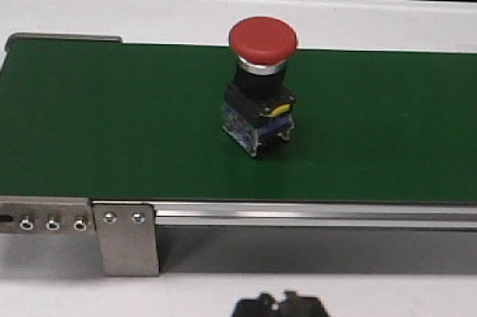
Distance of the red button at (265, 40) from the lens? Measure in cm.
It's roughly 34.7 cm from the lens.

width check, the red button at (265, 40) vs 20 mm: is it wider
Yes

